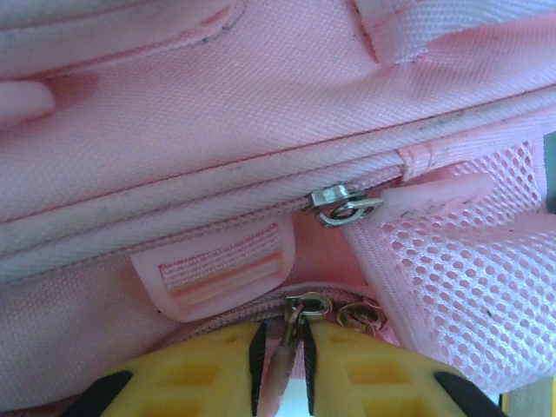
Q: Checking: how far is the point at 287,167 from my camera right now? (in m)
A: 0.073 m
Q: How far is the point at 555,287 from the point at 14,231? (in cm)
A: 12.6 cm
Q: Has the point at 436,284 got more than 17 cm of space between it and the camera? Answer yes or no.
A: no
